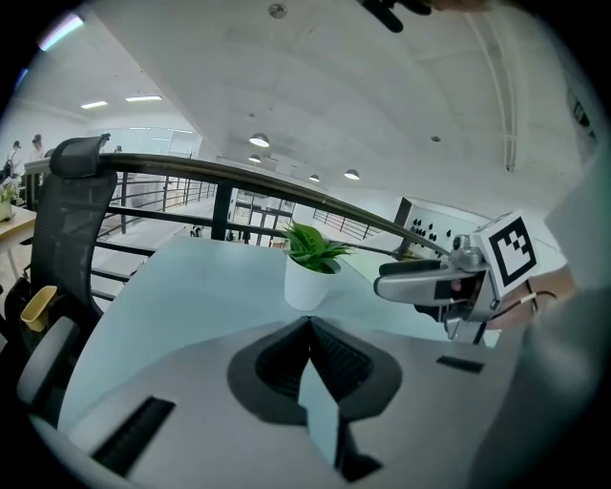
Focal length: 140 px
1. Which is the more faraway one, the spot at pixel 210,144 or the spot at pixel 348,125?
The spot at pixel 210,144.
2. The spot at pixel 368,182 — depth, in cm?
About 494 centimetres.
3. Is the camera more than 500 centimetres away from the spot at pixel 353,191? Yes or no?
Yes.
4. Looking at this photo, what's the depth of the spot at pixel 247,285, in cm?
About 30 centimetres.
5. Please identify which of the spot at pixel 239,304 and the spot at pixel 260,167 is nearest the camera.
The spot at pixel 239,304.
